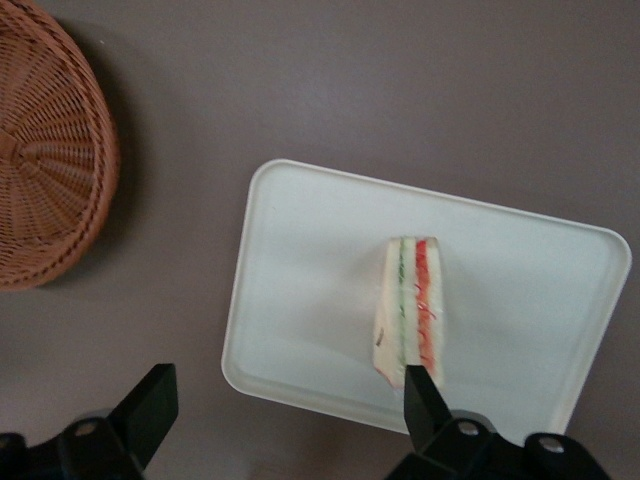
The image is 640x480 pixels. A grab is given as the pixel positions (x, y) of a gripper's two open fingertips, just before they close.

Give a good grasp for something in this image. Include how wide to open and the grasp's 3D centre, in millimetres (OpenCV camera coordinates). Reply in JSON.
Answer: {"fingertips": [[369, 308], [449, 309]], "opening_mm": 82, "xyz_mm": [90, 66, 403]}

